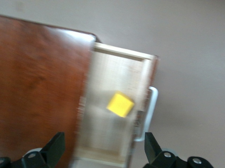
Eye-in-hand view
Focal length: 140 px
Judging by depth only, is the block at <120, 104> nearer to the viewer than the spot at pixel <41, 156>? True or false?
False
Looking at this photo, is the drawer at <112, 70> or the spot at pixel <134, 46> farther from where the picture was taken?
The spot at pixel <134, 46>
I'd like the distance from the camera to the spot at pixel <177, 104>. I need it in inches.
20.4 inches
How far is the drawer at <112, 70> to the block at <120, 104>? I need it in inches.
4.0 inches
